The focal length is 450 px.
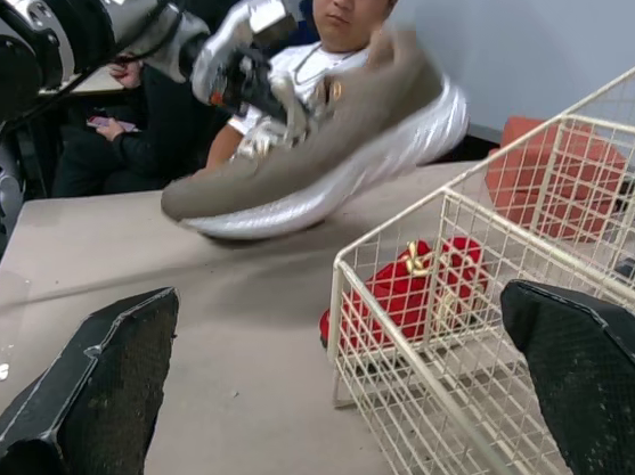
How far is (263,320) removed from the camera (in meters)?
0.365

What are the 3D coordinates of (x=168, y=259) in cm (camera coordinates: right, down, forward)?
(-15.4, 2.3, 45.3)

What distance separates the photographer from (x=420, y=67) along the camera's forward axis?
37.5 cm

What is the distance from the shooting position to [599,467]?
7.0 cm

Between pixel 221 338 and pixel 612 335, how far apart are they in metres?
0.307

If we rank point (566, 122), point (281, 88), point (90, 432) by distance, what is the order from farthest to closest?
point (281, 88)
point (566, 122)
point (90, 432)

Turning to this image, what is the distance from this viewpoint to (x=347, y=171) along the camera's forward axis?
0.360 metres

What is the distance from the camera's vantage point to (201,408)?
27.9cm

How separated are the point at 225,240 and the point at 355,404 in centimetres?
26.2

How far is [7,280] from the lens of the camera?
41.3 centimetres

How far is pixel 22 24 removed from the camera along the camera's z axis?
26.6cm

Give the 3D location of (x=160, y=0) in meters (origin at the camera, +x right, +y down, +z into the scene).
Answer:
(-0.123, -0.185, 0.347)

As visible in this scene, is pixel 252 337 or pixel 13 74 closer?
pixel 13 74

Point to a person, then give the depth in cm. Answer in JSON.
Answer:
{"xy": [341, 23], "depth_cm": 82.0}

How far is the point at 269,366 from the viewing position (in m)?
0.316

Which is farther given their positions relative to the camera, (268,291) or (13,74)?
(268,291)

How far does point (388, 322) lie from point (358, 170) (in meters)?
0.184

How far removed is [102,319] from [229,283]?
345 millimetres
